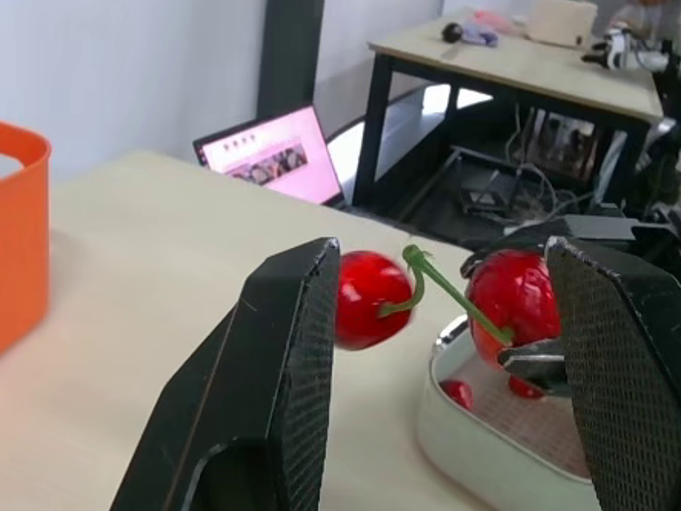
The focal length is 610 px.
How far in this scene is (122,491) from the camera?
0.06 metres

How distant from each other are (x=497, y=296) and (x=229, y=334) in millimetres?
77

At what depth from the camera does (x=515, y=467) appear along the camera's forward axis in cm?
36.1

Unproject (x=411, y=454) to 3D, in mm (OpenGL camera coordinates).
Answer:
(51, -140, -435)

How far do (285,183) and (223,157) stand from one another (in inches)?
5.51

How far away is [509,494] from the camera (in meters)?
0.37

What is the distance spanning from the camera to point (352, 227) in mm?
720

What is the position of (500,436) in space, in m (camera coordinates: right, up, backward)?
(0.096, -0.107, -0.362)

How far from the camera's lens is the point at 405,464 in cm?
42.9

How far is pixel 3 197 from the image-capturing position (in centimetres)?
42.0

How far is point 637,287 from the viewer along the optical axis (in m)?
0.07

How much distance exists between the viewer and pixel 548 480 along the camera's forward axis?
350mm

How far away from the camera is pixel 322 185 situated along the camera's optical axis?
1.15m

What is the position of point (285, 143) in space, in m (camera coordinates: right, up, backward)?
(-0.097, 0.201, -1.087)

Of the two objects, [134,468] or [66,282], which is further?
[66,282]

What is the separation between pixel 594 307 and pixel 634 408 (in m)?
0.02

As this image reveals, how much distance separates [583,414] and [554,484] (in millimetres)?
299

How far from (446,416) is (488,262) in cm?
26.9

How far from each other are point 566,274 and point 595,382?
0.062ft
